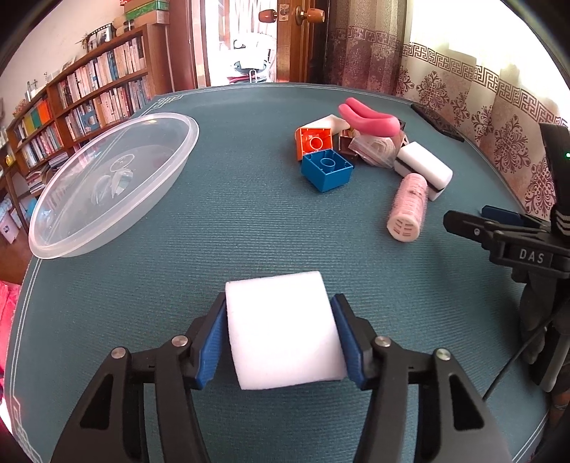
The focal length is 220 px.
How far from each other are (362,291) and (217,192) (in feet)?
0.438

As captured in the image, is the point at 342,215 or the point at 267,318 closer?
the point at 267,318

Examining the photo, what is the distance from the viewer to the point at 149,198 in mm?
136

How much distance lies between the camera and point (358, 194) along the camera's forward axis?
0.176 m

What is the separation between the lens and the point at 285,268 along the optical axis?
0.438 ft

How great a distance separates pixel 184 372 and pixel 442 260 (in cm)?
18.1

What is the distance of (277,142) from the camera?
0.741 ft

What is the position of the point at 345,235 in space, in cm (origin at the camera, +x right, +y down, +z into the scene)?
(4.5, -0.5, 14.9)

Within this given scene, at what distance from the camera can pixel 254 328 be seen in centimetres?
8.9

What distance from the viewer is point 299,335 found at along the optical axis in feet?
0.286

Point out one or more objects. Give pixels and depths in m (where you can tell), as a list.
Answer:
- white sponge block [281, 324]: 0.090 m
- white-and-black sponge [426, 167]: 0.169 m
- clear plastic bowl [110, 182]
- pink hair roller [410, 208]: 0.138 m
- blue brick [327, 169]: 0.167 m
- round table [249, 221]: 0.155 m

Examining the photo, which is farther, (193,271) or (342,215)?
(342,215)

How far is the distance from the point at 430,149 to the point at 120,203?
37.8 cm

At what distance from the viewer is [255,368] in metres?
0.078

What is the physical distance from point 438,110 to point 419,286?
65.4 cm

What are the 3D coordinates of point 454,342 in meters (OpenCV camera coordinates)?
(0.116, 0.066, 0.100)

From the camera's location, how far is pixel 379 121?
15.0 centimetres

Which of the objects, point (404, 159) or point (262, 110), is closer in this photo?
point (404, 159)
